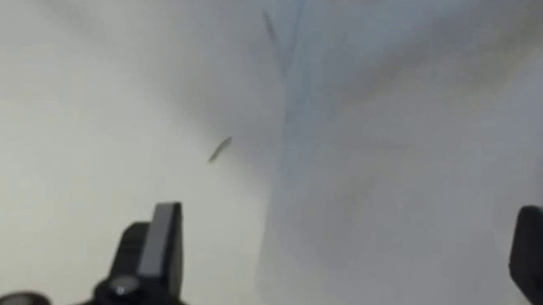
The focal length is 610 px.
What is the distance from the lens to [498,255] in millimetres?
230

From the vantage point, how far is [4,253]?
244 millimetres

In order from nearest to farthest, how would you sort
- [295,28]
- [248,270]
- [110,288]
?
1. [110,288]
2. [295,28]
3. [248,270]

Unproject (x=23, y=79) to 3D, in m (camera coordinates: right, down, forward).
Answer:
(-0.091, -0.027, 0.216)

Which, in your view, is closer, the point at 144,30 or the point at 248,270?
the point at 144,30

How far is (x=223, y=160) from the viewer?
0.225 meters

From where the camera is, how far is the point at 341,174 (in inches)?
8.72

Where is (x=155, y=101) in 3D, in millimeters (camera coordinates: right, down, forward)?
(-42, -18, 217)

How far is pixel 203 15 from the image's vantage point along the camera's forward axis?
8.07 inches

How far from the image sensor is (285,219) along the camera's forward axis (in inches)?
9.15

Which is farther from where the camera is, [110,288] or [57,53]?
[57,53]

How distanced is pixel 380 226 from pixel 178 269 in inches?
4.49

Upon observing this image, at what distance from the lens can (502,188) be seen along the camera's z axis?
0.721 feet

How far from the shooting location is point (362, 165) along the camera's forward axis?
22.0 cm

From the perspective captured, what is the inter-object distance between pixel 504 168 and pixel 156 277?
0.144 m

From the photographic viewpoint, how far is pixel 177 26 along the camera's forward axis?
207 millimetres

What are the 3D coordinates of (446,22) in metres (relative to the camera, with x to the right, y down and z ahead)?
(0.056, -0.042, 0.199)

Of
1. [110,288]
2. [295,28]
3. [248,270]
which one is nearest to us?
[110,288]

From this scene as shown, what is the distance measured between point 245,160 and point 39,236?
0.092 meters

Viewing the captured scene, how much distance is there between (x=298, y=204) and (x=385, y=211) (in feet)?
0.106

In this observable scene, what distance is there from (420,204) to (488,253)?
0.032 m
